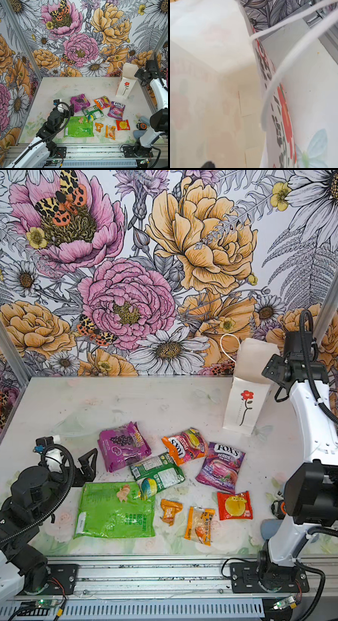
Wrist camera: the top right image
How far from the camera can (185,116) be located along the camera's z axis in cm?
24.6

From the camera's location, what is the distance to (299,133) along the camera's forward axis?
36.1cm

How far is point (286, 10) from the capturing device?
18.14 inches

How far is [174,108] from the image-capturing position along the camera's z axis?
0.233m

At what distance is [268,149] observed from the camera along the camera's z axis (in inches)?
5.06

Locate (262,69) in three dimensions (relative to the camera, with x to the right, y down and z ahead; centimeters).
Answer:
(0.9, -1.2, 15.4)

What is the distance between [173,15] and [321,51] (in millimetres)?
315

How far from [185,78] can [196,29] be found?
0.225 feet

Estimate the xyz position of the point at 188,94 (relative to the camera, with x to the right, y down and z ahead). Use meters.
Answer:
(-0.090, 0.014, 0.259)

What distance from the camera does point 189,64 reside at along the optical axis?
26.7 centimetres

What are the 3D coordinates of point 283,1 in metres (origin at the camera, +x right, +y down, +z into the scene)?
(0.078, -0.202, 0.429)

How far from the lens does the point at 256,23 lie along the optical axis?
454 mm

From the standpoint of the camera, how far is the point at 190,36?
240mm

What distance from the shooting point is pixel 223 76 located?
357 millimetres

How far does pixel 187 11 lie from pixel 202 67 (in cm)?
10.5
